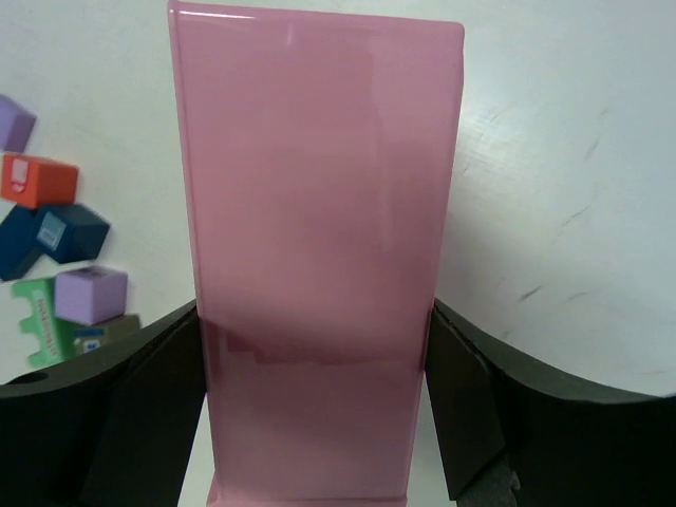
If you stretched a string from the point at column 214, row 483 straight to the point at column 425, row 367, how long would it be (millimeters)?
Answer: 83
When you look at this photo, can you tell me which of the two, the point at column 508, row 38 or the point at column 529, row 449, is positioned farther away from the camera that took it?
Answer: point at column 508, row 38
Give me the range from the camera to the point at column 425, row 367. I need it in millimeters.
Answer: 137
